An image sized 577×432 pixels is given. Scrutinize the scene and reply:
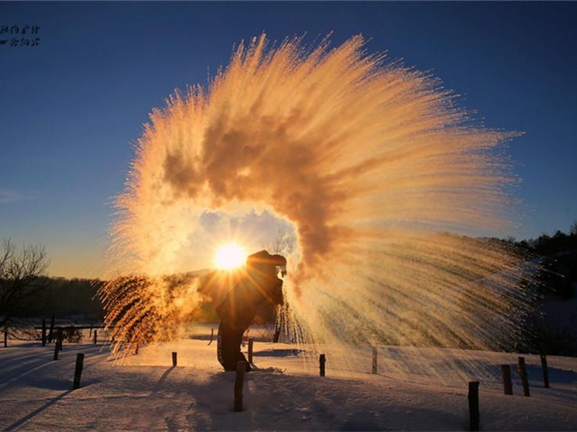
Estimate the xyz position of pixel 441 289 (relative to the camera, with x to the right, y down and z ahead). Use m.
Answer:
(20.40, 9.90, 53.44)

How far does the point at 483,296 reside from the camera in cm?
4774

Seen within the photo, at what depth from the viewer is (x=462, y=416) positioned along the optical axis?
10.3 metres

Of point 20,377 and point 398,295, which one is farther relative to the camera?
point 398,295

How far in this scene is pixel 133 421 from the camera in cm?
1074

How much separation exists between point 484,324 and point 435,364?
19683 millimetres

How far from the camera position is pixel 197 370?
54.1 ft

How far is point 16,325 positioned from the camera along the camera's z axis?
157ft

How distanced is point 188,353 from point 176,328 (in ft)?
79.6

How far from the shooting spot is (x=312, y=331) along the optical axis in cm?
5276

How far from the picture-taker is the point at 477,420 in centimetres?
991

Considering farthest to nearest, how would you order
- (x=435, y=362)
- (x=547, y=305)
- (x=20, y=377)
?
(x=547, y=305), (x=435, y=362), (x=20, y=377)

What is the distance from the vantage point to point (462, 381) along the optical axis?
22472 mm

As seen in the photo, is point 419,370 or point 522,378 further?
point 419,370

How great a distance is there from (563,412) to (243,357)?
11.1m

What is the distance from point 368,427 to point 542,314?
45641mm

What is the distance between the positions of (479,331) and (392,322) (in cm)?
936

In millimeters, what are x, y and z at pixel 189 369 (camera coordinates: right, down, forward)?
(-4175, 6470, 16659)

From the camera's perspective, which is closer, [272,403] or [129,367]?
[272,403]

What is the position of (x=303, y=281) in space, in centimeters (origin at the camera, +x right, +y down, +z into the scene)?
(85, 384, 2303)

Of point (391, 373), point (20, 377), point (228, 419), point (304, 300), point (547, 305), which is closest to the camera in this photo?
point (228, 419)

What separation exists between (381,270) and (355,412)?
4011 cm

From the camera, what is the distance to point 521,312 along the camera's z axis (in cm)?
4614
